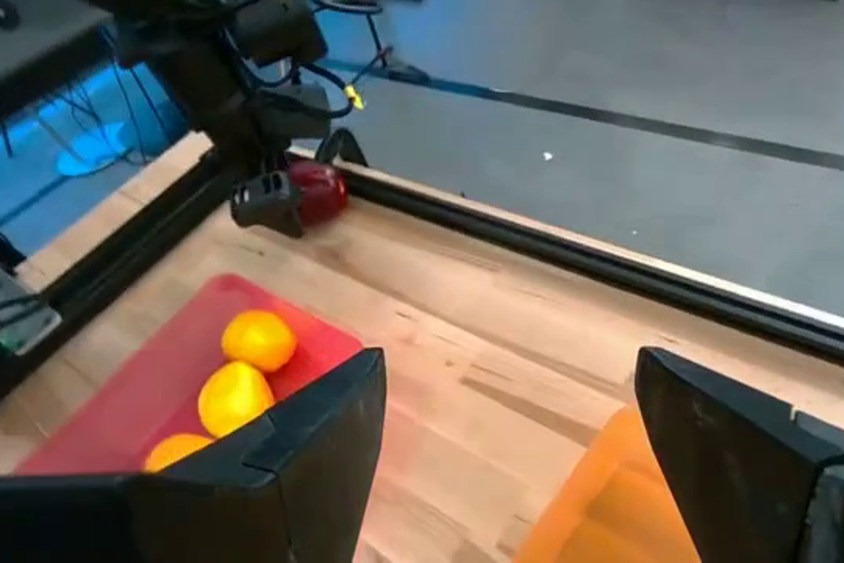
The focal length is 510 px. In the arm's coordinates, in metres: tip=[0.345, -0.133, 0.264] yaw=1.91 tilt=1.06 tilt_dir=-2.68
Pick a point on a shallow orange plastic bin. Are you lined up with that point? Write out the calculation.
Shallow orange plastic bin: at (611, 521)
Going straight down, the gripper lands: below the picture
Error right in the picture ≈ 0.022 m
Error up in the picture ≈ 0.037 m
Picture right, in the arm's axes = (cos(yaw), sin(yaw)) = (cos(1.91), sin(1.91)) = (-0.333, 0.943)
Picture up, in the arm's axes = (-sin(yaw), cos(yaw)) = (-0.943, -0.333)
Move = error right * picture right + error up * picture up = 0.022 * (-0.333, 0.943) + 0.037 * (-0.943, -0.333) = (-0.042, 0.008) m
New position = tip + move = (0.345, -0.133) + (-0.042, 0.008) = (0.303, -0.125) m
Distance to move = sqrt((-0.042)^2 + 0.008^2) = 0.043 m
Lined up (within 0.02 m)? 0.043 >= 0.02, so no
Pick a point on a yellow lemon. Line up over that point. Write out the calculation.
Yellow lemon: at (236, 393)
Going straight down, the gripper lands: below the picture
Error right in the picture ≈ -0.250 m
Error up in the picture ≈ 0.131 m
Picture right, in the arm's axes = (cos(yaw), sin(yaw)) = (cos(1.91), sin(1.91)) = (-0.333, 0.943)
Picture up, in the arm's axes = (-sin(yaw), cos(yaw)) = (-0.943, -0.333)
Move = error right * picture right + error up * picture up = -0.250 * (-0.333, 0.943) + 0.131 * (-0.943, -0.333) = (-0.040, -0.279) m
New position = tip + move = (0.345, -0.133) + (-0.040, -0.279) = (0.305, -0.412) m
Distance to move = sqrt((-0.040)^2 + (-0.279)^2) = 0.282 m
Already lined up (within 0.02 m)? 0.282 >= 0.02, so no
